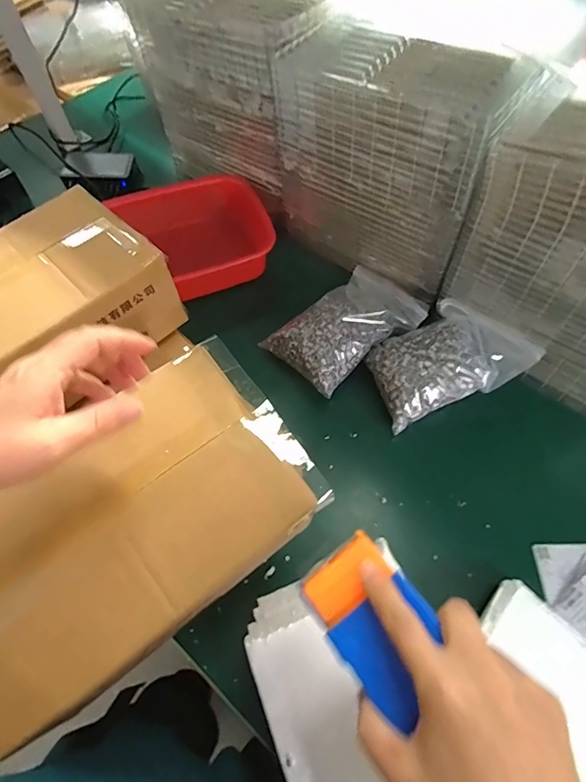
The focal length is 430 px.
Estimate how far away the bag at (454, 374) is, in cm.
59.3
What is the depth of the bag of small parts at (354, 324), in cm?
62.4
